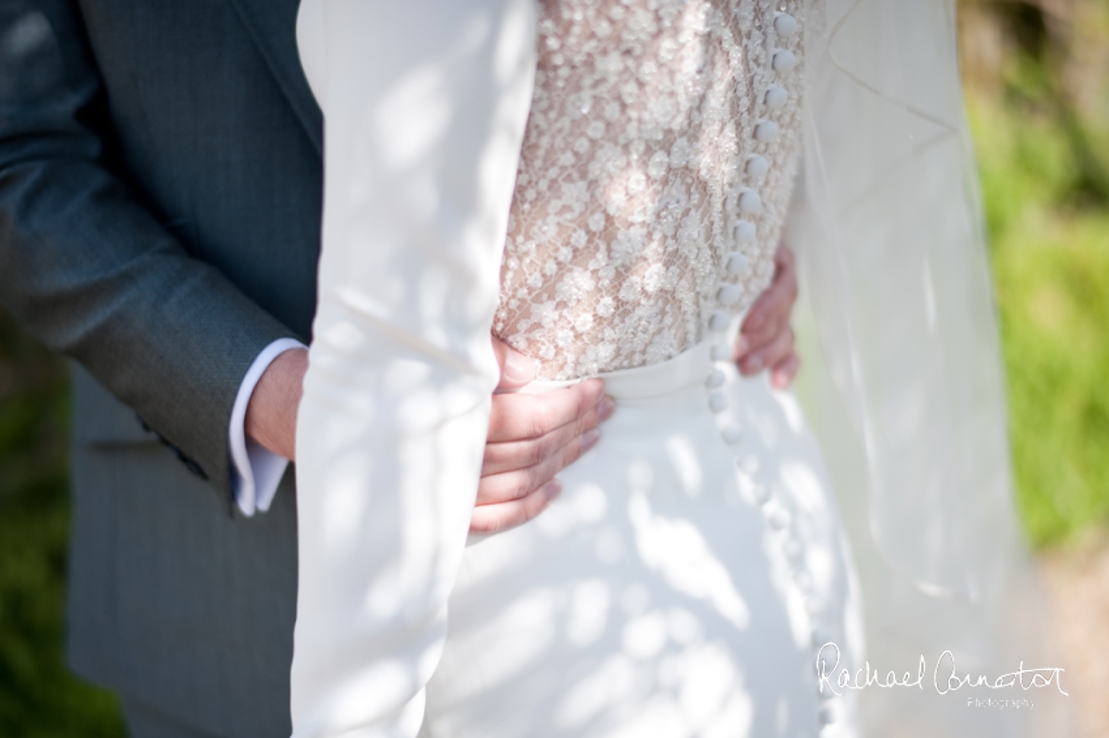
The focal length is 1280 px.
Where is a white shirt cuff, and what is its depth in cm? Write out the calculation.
Location: (247, 450)
Endpoints: (248, 516), (265, 347)
Size in pixels = sqrt((265 - 248)^2 + (516 - 347)^2) = 170 px
Physical size: about 9.5 cm
Distance = focal length * physical size / size in pixels = 1280 * 9.5 / 170 = 71.5 cm
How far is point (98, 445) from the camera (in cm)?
84.1
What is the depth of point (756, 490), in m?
0.687
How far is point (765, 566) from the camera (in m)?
0.677
